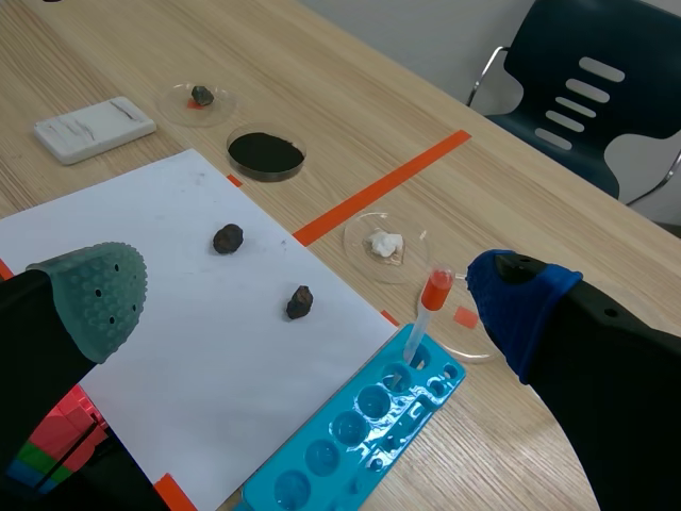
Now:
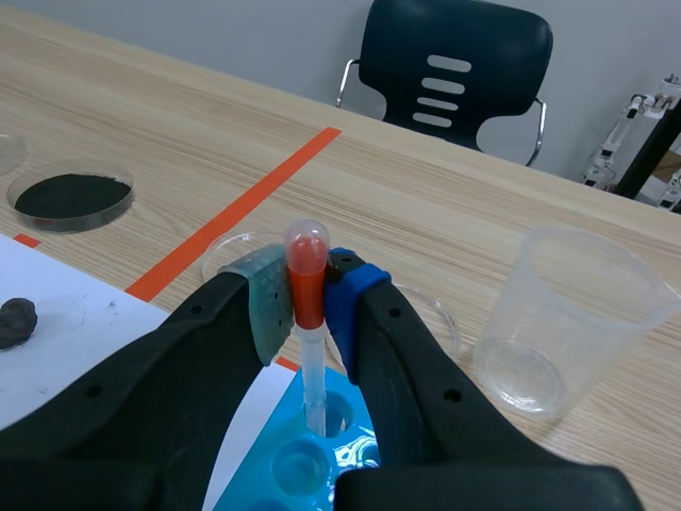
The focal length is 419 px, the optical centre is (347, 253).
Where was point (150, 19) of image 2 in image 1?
out of view
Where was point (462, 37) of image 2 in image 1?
[624, 46]
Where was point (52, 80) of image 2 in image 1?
[254, 41]
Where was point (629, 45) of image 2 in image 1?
out of view
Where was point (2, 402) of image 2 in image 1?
[221, 287]
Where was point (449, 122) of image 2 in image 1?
[582, 128]
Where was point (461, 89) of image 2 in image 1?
[605, 98]
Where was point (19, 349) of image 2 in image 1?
[230, 256]
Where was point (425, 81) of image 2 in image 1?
[569, 82]
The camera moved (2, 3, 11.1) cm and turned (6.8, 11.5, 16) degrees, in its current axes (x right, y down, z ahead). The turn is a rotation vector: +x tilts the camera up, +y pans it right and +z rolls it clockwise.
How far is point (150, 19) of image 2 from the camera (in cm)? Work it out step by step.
Match in image 1: out of view, so can't triangulate
Depth by eye ≈ 101.2 cm
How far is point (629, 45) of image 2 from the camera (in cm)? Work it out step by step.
Match in image 1: out of view, so can't triangulate
Depth by eye ≈ 125.5 cm
